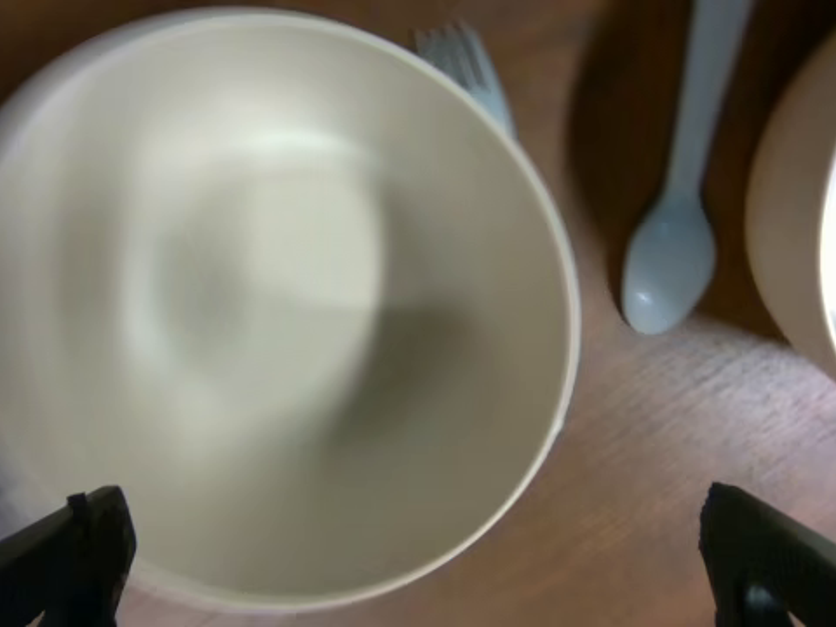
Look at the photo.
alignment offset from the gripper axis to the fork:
2 cm to the right and 7 cm up.
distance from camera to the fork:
20 cm.
